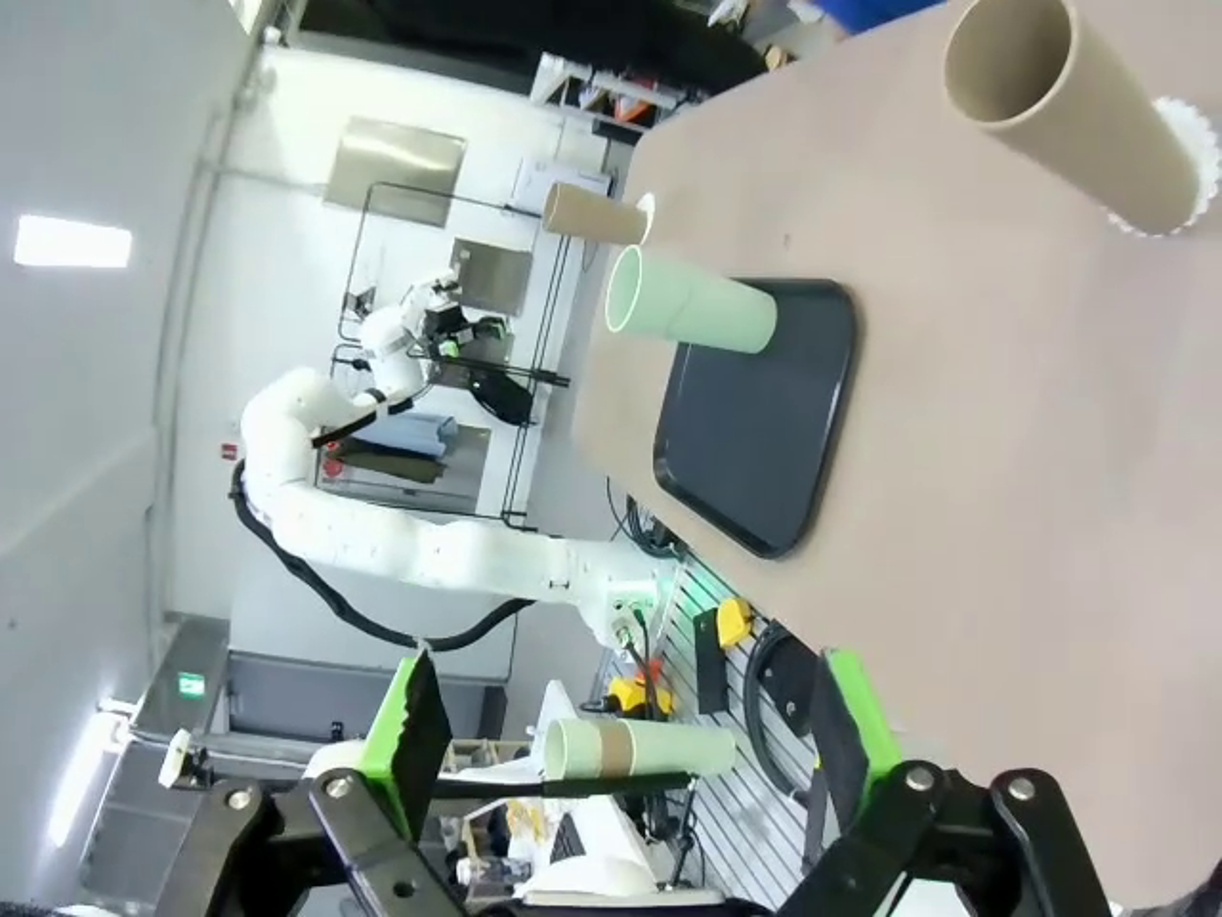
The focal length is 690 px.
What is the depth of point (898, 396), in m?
0.509
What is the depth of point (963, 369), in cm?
44.7
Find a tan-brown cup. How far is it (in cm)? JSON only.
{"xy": [1033, 75], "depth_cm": 27.6}
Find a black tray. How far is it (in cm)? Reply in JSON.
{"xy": [749, 425], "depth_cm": 71.0}
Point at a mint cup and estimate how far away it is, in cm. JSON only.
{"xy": [659, 297], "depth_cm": 62.0}
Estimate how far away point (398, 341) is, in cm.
125.3
